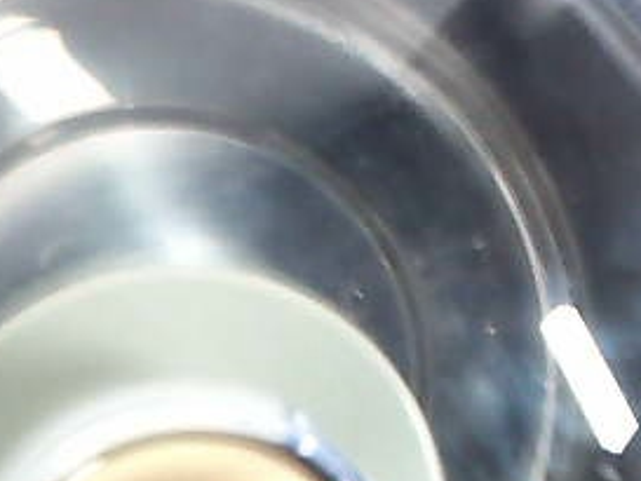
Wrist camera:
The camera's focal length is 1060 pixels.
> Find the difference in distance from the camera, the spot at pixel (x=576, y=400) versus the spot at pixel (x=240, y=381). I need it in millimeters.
130 mm.
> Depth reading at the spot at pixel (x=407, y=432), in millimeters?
134 mm.
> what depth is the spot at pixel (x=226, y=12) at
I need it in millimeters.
245 mm.
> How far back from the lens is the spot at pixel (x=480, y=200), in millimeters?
258 mm.
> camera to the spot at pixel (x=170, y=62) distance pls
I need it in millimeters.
250 mm.
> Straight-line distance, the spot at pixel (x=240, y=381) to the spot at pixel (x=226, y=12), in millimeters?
139 mm.
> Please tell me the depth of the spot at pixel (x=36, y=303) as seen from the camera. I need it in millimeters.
123 mm.
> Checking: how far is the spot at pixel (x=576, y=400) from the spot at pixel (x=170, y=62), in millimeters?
123 mm.
